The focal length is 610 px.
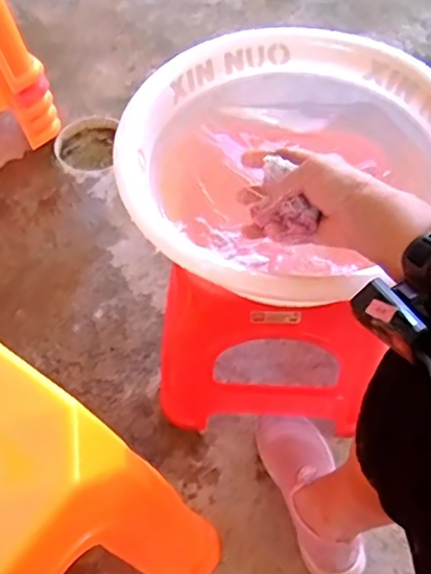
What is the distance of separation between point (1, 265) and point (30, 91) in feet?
1.11

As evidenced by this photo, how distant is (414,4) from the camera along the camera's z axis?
1513 mm

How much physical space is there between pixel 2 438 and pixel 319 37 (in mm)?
580

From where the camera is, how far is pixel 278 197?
0.55 m

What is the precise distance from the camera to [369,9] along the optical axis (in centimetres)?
148.8

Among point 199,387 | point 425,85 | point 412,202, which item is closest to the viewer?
point 412,202

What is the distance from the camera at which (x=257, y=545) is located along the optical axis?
0.83 meters

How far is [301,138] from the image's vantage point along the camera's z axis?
78.7cm

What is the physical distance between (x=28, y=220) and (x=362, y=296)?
0.84m

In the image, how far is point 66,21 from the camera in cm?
143.5

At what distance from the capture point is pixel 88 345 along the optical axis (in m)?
1.01

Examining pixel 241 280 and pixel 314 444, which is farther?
pixel 314 444

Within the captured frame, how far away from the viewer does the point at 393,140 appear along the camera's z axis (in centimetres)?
76.0

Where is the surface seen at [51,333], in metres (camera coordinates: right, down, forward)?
(-0.275, 0.078, 1.020)

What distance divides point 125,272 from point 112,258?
40mm

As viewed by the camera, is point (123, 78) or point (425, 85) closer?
point (425, 85)

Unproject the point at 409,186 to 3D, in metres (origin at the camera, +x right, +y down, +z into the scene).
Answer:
(0.234, -0.121, 0.731)

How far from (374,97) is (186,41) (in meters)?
0.80

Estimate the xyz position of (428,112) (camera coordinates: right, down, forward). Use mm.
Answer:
(247, -202, 705)

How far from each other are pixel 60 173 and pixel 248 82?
1.860 feet

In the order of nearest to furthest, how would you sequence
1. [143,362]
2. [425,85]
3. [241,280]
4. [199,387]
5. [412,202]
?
[412,202] → [241,280] → [425,85] → [199,387] → [143,362]

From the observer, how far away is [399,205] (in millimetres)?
491
